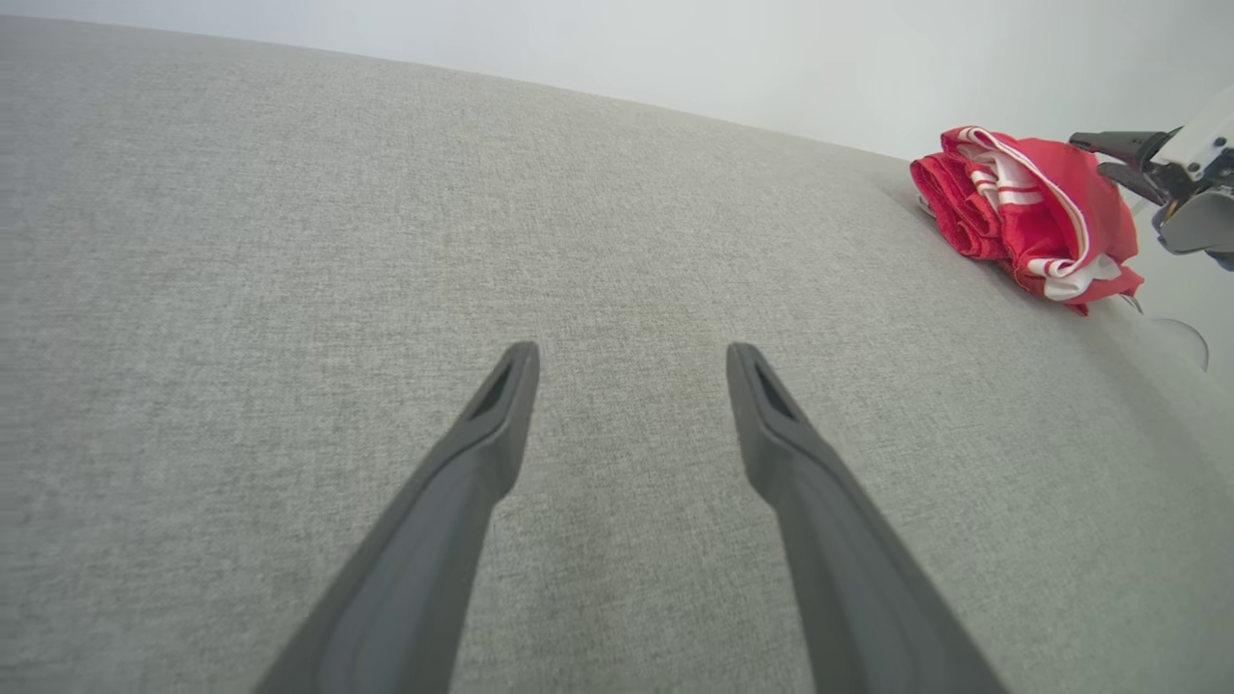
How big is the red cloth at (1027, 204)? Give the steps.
True size ≈ 15.1 cm
Opposite edges: (936, 154), (1125, 258)
Size in the image = √((1125 − 936)² + (258 − 154)²) = 216 px
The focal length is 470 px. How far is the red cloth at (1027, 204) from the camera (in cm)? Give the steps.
Distance from the camera = focal length × true size ÷ size in the image = 470 × 15.1 ÷ 216 = 32.9 cm
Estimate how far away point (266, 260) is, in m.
0.155
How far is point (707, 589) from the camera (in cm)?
13.3
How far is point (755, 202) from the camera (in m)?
0.284
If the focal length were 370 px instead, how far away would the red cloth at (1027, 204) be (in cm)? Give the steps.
Distance from the camera = focal length × true size ÷ size in the image = 370 × 15.1 ÷ 216 = 25.9 cm
